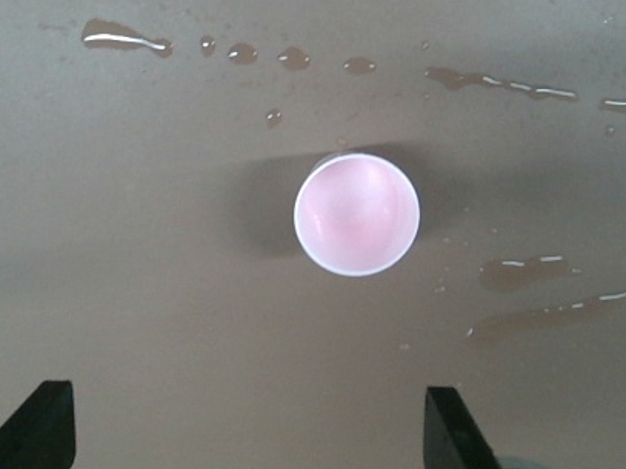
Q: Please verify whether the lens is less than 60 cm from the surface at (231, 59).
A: yep
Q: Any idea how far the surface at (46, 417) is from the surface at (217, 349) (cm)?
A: 34.9
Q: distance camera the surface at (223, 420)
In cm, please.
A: 50.0
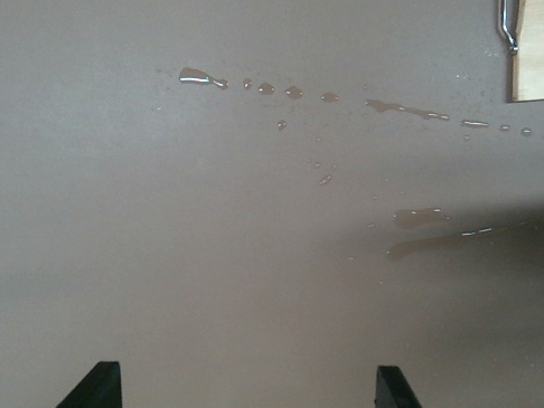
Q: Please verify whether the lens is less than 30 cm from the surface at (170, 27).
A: nope
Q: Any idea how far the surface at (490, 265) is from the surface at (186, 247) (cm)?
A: 43.3
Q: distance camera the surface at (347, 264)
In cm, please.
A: 61.2
